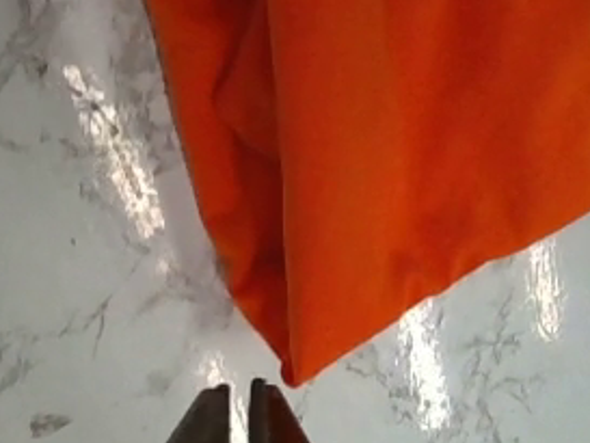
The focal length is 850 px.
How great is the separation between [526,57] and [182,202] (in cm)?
9.2

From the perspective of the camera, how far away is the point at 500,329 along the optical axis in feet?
1.02

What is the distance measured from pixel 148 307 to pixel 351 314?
0.05m

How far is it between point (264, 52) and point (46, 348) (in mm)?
87

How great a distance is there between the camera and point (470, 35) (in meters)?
0.21

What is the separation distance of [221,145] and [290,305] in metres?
0.04

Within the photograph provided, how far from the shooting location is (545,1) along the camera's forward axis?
8.33 inches

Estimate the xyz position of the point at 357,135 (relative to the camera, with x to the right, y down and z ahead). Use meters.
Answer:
(0.013, -0.018, 0.183)

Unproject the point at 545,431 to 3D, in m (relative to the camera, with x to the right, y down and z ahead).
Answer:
(0.105, 0.088, 0.357)

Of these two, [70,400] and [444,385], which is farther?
[444,385]

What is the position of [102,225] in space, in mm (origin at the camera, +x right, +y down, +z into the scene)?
(-45, 1, 199)

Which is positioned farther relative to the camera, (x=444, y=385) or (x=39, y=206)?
(x=444, y=385)

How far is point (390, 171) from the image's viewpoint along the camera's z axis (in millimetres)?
201

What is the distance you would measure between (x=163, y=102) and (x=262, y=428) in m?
0.10

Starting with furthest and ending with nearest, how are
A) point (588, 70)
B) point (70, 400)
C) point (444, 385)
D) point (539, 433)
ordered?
point (539, 433), point (444, 385), point (588, 70), point (70, 400)

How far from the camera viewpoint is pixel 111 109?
0.626 ft

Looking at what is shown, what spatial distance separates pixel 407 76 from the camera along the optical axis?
0.20 meters

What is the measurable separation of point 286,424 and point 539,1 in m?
0.14

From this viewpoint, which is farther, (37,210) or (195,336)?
(195,336)

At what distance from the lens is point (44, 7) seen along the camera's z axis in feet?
0.57

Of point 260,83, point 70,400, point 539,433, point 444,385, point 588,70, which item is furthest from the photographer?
point 539,433

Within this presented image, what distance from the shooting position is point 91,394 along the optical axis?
0.21 metres

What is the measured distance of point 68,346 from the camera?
203 millimetres
